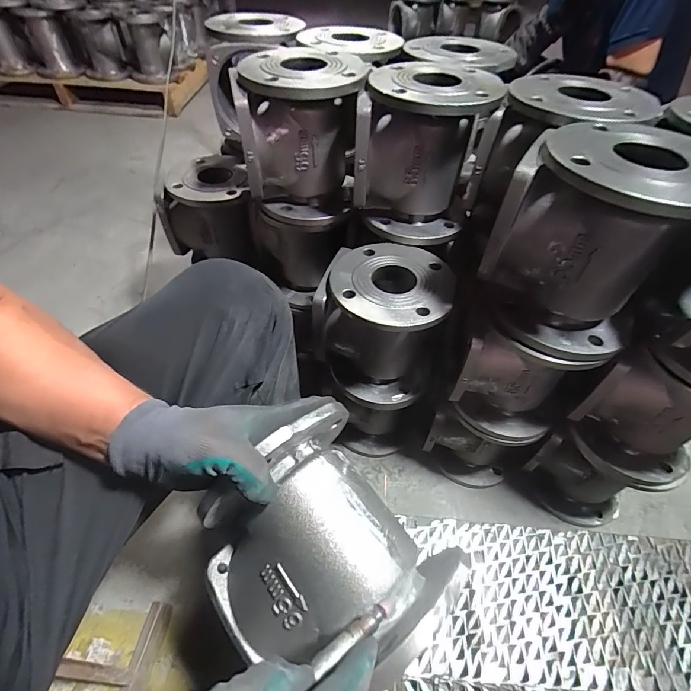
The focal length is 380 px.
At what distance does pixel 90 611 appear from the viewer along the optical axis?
584 mm

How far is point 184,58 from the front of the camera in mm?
2172

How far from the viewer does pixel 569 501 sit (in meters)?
0.699

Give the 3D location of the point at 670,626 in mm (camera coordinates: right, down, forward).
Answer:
(377, 327, 439)

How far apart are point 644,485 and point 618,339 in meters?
0.256

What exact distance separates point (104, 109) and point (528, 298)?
237.1cm

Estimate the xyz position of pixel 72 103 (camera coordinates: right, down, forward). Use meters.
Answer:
(-1.388, -1.228, 1.919)

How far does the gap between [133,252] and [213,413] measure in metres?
1.168

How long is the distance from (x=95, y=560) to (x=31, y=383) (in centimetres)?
16.7

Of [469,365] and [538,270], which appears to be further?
[469,365]

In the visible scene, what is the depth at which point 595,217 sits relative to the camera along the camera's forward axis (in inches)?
14.05

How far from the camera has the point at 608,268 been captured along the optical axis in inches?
15.06

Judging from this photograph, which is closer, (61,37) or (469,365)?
(469,365)

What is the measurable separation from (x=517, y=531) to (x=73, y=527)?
50.1 centimetres

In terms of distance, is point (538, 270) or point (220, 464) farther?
point (538, 270)

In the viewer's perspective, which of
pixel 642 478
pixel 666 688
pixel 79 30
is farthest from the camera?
pixel 79 30

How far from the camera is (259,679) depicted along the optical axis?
213 mm

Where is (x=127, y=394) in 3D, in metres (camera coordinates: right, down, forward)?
(-0.184, 0.041, 0.319)

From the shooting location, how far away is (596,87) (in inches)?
19.96

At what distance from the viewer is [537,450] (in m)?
0.639

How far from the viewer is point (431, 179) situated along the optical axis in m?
0.521

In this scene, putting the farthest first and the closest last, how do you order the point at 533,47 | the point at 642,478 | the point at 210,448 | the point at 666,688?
the point at 533,47, the point at 642,478, the point at 666,688, the point at 210,448

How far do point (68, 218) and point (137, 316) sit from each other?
52.06 inches
